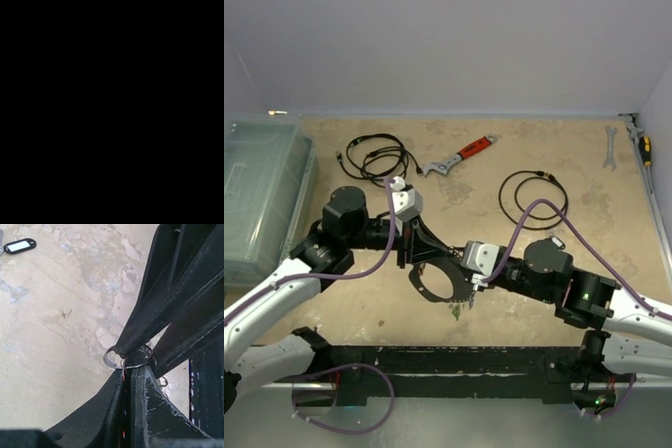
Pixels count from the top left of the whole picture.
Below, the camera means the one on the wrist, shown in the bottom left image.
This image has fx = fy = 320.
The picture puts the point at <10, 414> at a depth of 367 millimetres.
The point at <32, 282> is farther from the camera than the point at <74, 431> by 380 millimetres.
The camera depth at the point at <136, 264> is 512 millimetres.
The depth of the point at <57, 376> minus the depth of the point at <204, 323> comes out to 260 millimetres.
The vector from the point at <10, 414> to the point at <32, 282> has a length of 185 millimetres.
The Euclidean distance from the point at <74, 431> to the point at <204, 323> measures 82 millimetres.
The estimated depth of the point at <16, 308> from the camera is 433 millimetres.
